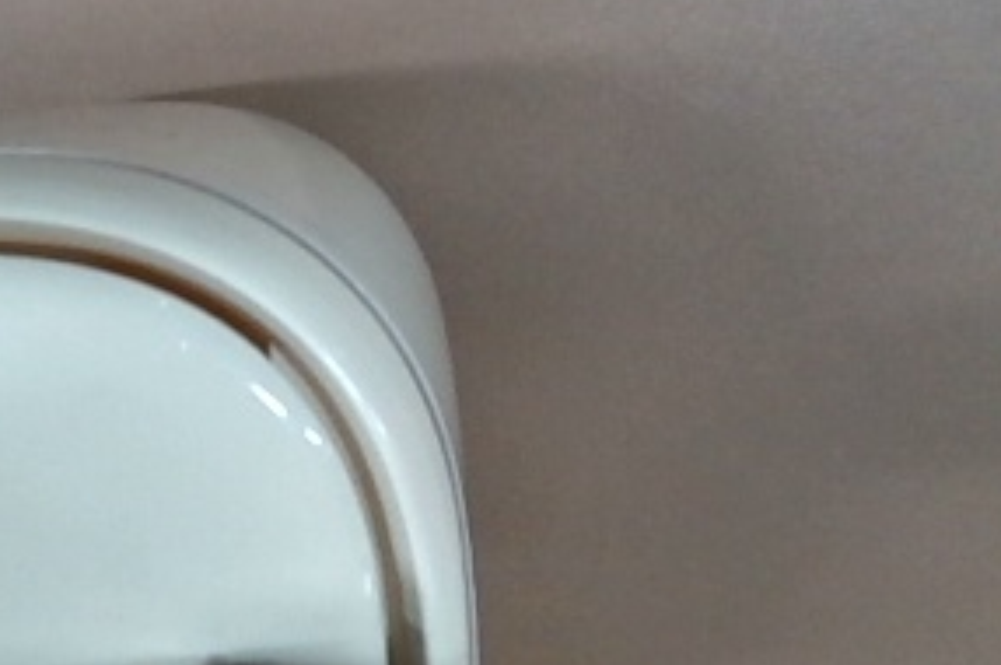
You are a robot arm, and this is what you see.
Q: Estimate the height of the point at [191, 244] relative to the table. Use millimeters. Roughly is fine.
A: approximately 141 mm
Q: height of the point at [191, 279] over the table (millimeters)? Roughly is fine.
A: approximately 143 mm
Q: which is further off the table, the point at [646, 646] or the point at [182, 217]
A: the point at [182, 217]
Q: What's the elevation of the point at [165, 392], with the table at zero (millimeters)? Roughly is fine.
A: approximately 148 mm
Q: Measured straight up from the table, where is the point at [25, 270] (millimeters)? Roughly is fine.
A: approximately 147 mm
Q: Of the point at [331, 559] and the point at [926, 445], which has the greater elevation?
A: the point at [331, 559]
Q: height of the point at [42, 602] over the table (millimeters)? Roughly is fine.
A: approximately 148 mm
